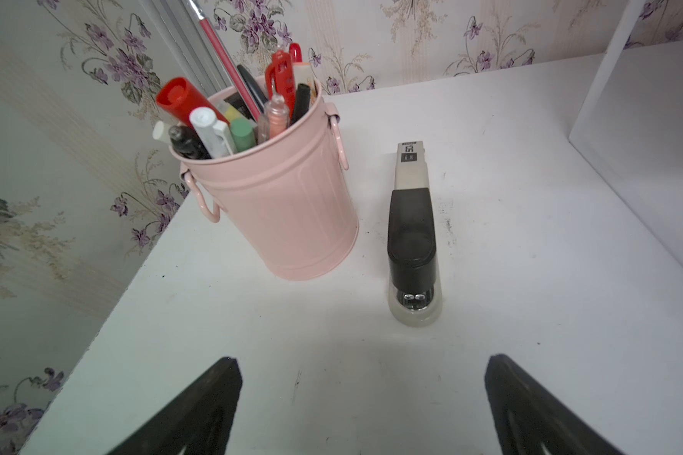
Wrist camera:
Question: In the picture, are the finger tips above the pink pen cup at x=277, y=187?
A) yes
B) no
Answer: B)

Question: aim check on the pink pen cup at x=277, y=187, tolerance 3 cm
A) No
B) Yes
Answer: A)

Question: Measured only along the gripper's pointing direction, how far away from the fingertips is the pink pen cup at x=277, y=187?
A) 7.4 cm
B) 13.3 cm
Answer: A)

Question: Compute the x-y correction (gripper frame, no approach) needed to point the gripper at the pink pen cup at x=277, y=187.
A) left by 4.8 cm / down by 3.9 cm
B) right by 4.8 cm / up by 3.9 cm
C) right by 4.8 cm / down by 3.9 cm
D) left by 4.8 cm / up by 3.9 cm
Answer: D)

